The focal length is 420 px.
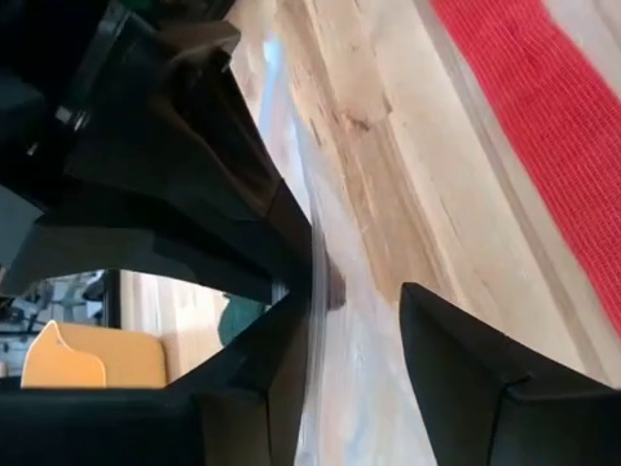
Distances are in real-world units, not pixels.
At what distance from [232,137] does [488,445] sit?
0.302 ft

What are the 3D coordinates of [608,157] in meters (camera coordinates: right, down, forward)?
(0.141, -0.036, 0.195)

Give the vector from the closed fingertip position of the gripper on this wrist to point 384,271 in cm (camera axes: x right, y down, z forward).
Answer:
(3.9, 0.6, 17.5)

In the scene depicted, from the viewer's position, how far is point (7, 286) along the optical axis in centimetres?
9.8

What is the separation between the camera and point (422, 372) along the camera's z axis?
9.0 centimetres

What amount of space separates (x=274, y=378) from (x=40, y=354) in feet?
1.933

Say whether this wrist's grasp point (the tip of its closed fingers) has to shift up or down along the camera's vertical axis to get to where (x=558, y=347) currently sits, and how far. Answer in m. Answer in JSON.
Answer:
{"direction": "down", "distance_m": 0.035}

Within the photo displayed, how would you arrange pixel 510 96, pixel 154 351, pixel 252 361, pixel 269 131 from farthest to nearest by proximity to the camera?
pixel 154 351 > pixel 269 131 > pixel 510 96 > pixel 252 361

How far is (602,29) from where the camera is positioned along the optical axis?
20.6cm

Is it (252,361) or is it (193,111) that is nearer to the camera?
(252,361)

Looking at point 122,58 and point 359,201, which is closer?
point 122,58

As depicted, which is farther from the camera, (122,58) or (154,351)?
(154,351)

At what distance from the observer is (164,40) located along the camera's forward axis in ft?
0.261

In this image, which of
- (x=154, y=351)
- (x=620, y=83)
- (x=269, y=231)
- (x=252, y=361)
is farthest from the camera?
(x=154, y=351)

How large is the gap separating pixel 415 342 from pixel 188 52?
78mm

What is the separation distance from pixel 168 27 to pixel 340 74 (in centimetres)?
28.6

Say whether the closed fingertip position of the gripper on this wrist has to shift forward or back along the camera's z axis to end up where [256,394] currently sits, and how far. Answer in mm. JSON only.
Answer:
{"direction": "back", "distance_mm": 53}

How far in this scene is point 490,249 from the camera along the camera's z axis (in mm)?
231

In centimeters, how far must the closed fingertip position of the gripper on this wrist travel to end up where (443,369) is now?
3.3

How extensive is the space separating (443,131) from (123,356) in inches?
16.05

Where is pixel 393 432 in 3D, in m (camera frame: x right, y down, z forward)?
(0.052, 0.124, 0.258)

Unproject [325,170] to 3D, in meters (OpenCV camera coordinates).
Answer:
(0.012, -0.052, 0.347)

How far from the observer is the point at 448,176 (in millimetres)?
259

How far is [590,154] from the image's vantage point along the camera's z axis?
0.201m

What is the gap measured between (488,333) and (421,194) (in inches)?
8.04

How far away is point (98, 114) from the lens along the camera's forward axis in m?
0.081

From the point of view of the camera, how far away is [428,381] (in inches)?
3.43
